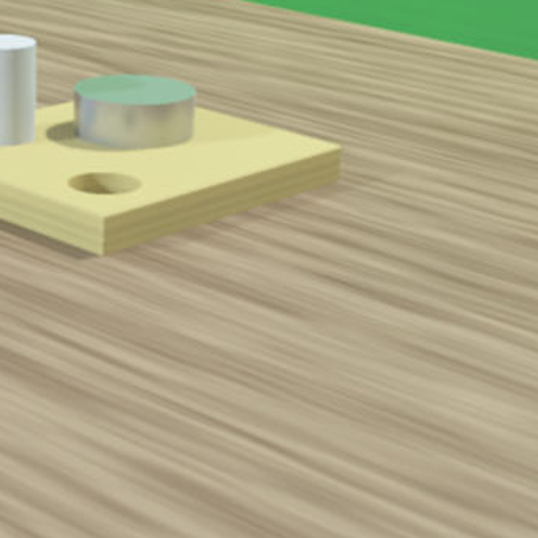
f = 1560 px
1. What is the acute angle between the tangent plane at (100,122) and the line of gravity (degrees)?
0
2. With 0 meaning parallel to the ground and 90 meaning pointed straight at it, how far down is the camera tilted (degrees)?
20
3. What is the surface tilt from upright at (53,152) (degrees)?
90
